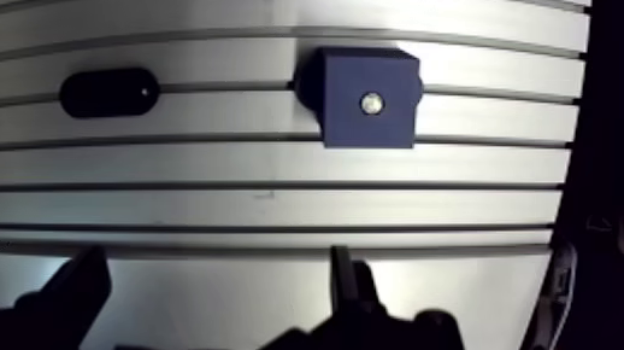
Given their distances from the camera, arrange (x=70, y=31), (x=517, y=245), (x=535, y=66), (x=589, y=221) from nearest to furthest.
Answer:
(x=70, y=31) → (x=535, y=66) → (x=517, y=245) → (x=589, y=221)

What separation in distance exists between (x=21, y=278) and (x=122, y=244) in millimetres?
153

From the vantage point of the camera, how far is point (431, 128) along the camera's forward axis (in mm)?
442

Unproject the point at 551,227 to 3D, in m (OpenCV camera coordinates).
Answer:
(0.284, 0.058, 0.493)

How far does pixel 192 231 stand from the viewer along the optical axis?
18.79 inches

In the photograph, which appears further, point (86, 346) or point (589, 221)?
point (589, 221)

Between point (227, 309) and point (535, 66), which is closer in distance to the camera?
point (535, 66)

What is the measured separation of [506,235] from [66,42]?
513mm

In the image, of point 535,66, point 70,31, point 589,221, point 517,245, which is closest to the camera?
point 70,31

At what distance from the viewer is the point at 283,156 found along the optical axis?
1.469 ft

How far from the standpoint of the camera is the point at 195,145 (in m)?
0.439

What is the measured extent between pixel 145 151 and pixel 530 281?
46.3cm

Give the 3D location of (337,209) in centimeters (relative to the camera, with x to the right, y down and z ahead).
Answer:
(2.6, 3.5, 47.2)

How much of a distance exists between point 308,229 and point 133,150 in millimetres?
200

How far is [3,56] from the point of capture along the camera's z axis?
393 millimetres

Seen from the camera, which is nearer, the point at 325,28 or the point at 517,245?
the point at 325,28

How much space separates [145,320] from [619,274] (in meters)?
2.069

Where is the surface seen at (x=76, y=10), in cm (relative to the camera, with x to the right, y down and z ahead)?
(-22.3, -16.1, 38.0)

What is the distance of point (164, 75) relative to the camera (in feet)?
1.350

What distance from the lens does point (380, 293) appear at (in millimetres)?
500

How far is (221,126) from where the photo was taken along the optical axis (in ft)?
1.422

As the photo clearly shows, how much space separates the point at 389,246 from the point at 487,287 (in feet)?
0.448

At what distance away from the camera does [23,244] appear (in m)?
0.471
